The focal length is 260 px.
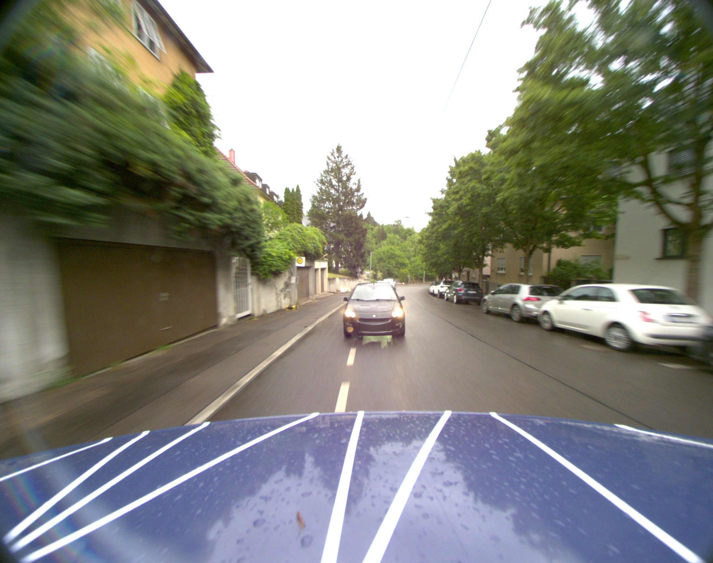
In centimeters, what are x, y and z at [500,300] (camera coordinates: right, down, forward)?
(586, 77, 1040)

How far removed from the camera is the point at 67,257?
380 centimetres

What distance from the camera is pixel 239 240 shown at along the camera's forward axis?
22.2 ft

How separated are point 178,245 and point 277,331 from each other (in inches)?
162

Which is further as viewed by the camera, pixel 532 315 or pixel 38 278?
pixel 532 315

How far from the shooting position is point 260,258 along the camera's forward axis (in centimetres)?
833

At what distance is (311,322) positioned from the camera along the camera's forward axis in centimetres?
993

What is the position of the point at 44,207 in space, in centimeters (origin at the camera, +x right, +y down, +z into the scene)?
(-324, -77, 274)

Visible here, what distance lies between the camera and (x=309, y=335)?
792 centimetres

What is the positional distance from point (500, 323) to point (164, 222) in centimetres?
1062

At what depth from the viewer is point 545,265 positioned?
17.9m

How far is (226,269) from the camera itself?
7.68 metres

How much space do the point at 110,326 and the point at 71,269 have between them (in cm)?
108

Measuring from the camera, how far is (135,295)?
16.0ft

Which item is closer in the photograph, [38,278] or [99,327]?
[38,278]

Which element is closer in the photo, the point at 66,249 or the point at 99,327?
the point at 66,249

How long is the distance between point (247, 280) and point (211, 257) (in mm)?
2312

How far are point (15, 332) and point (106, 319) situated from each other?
1.14 metres

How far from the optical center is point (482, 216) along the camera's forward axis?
12.9 m

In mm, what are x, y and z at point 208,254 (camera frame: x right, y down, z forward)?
(-3928, -708, 6905)

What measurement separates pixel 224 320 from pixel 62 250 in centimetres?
413

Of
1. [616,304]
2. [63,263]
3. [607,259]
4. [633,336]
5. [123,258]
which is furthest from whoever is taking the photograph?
[607,259]

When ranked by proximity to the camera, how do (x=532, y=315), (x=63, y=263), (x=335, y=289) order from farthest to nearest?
(x=335, y=289)
(x=532, y=315)
(x=63, y=263)
